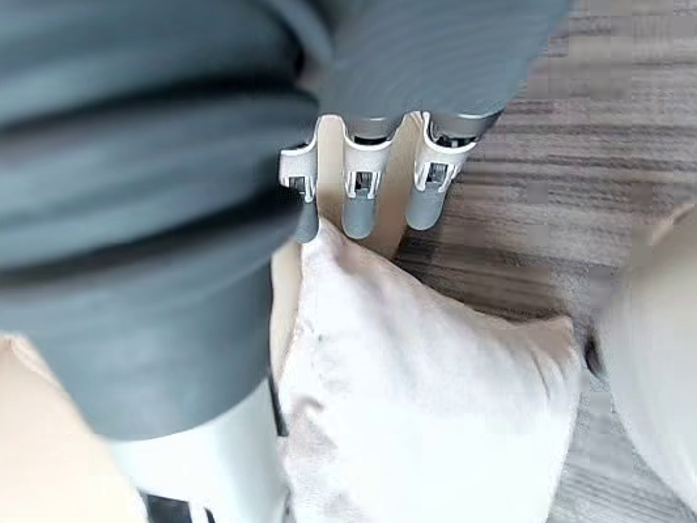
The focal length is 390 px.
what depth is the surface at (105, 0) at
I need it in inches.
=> The distance from the camera to the surface at (105, 0) is 1.5 in.
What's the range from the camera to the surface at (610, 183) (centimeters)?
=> The camera is separated from the surface at (610, 183) by 56.4 cm.
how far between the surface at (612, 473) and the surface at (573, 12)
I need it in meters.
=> Taking depth into account, the surface at (612, 473) and the surface at (573, 12) are 0.657 m apart.
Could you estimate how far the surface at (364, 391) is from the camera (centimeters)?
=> From the viewpoint of this photo, the surface at (364, 391) is 33.4 cm away.
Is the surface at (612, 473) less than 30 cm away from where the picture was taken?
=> No
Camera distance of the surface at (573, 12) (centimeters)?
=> The surface at (573, 12) sits 62.7 cm from the camera.
